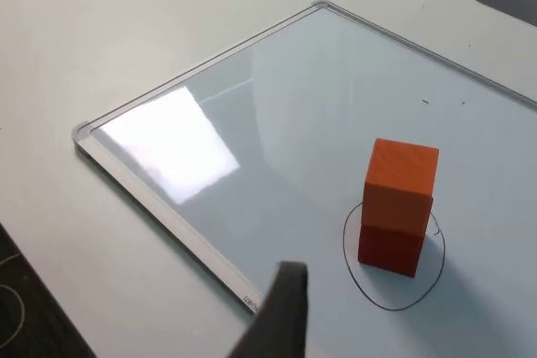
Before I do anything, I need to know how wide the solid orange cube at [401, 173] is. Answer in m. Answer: 0.048 m wide.
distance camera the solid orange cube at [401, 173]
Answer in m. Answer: About 0.418 m.
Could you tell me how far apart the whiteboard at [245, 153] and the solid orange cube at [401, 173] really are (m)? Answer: Approximately 0.208 m.
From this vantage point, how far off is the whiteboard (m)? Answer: Depth: 0.582 m.
